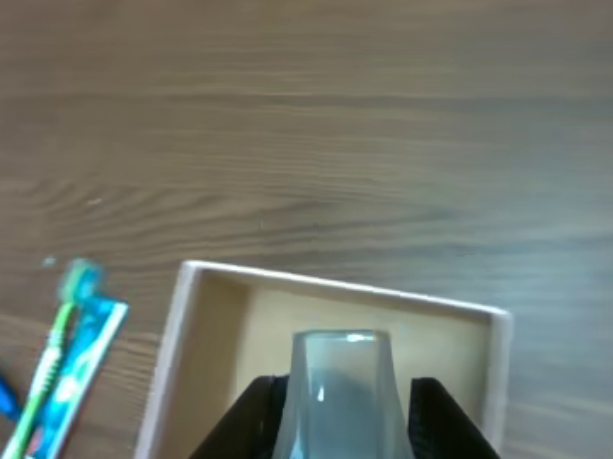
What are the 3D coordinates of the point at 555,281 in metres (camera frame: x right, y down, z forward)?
(0.172, 0.036, 0.371)

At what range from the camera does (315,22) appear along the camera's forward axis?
1.565 ft

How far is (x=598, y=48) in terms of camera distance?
40.1 centimetres

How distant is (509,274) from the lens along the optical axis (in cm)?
38.1

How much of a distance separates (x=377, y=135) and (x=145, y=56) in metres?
0.239

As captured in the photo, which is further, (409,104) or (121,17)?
(121,17)

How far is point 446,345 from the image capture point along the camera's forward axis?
1.250ft

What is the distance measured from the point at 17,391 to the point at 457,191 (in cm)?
38.7

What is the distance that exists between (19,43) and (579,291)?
566 millimetres

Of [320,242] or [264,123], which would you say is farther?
[264,123]

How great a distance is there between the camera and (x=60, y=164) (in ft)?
1.687

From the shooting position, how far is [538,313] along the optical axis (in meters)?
0.370

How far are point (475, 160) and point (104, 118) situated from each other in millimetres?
333

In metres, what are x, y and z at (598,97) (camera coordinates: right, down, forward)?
(0.217, -0.098, 0.392)

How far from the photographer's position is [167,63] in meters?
0.510

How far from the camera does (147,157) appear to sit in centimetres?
49.0

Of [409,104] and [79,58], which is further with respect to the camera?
[79,58]

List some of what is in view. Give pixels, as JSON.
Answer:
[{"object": "bottle", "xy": [343, 373]}]
